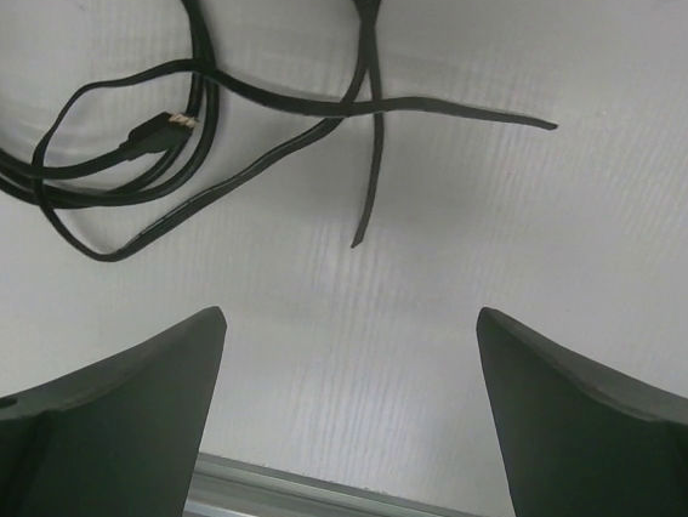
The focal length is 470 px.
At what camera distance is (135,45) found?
0.208 m

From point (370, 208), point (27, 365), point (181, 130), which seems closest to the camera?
point (181, 130)

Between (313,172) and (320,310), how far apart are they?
0.068 m

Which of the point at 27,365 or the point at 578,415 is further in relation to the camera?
the point at 27,365

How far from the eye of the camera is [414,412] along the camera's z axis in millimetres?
250

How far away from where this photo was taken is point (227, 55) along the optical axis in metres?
0.204

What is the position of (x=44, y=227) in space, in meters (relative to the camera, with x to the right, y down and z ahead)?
(-0.152, -0.016, 0.241)

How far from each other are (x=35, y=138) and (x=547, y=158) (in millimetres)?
237

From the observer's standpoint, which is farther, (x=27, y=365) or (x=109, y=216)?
(x=27, y=365)

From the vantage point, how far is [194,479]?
28.8 cm

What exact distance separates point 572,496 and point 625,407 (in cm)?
2.4

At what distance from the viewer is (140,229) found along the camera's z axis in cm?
23.5

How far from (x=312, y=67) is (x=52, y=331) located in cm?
20.1

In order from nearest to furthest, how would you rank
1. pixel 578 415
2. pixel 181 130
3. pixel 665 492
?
1. pixel 665 492
2. pixel 578 415
3. pixel 181 130

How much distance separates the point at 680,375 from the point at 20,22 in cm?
34.8

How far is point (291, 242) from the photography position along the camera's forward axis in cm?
22.7

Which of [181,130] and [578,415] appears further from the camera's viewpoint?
[181,130]

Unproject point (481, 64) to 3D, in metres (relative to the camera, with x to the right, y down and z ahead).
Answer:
(0.057, -0.080, 0.194)

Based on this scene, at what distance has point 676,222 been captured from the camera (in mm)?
202

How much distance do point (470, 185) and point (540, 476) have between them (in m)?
0.136

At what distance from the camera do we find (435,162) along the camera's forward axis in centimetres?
20.8

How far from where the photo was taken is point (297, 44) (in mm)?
200

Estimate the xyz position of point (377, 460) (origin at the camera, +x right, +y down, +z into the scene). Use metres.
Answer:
(0.020, 0.114, 0.264)
